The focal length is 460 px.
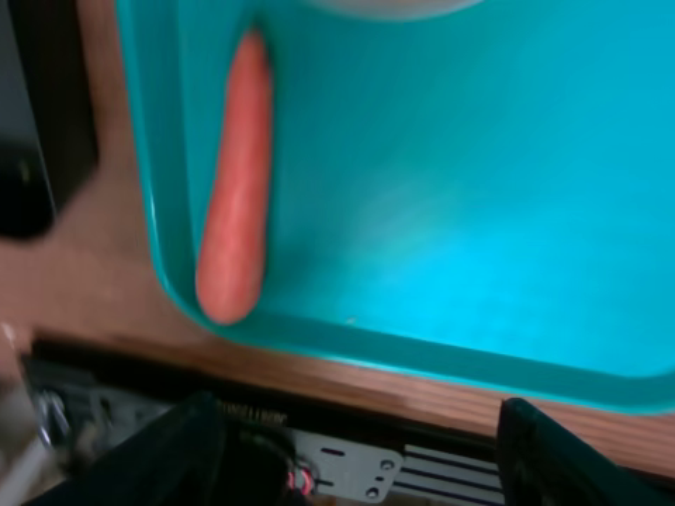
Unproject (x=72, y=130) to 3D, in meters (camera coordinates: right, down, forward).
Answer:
(-0.108, -0.050, 0.191)

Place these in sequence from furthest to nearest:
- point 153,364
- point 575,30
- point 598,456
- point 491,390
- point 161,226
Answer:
point 153,364, point 491,390, point 161,226, point 575,30, point 598,456

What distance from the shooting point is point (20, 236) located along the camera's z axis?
0.647 ft

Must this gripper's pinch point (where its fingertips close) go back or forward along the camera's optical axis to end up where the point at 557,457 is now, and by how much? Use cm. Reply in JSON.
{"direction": "back", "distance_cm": 2.8}

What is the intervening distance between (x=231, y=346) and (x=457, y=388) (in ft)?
0.463

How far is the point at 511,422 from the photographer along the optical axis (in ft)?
0.285

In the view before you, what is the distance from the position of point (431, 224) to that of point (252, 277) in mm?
87

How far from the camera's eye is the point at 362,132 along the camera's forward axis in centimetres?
18.8

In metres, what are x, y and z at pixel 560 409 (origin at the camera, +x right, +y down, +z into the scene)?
(0.137, 0.096, 0.272)

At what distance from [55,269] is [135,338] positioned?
0.062 meters

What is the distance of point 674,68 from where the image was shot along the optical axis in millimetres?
155

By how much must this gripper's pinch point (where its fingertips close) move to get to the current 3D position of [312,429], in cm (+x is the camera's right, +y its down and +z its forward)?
(-1.9, 7.6, 19.0)

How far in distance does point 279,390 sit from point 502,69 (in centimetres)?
23.2

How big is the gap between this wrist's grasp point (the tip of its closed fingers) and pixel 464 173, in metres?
0.128

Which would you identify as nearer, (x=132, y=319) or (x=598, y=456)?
(x=598, y=456)

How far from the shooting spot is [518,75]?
16.5cm

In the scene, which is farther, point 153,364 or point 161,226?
point 153,364

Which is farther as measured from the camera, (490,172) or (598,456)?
(490,172)

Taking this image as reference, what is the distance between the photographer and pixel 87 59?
19.0cm

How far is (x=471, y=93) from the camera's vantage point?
172 millimetres

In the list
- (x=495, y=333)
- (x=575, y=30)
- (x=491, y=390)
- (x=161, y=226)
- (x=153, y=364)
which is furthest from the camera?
(x=153, y=364)

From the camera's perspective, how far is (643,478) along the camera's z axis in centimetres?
30.1

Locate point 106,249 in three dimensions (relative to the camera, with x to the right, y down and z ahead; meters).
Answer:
(-0.124, -0.002, 0.252)

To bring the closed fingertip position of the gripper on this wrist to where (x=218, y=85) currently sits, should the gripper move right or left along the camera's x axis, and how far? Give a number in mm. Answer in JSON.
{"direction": "left", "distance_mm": 51}

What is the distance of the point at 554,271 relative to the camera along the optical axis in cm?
21.2

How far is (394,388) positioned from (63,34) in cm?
24.3

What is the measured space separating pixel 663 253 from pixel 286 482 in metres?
0.253
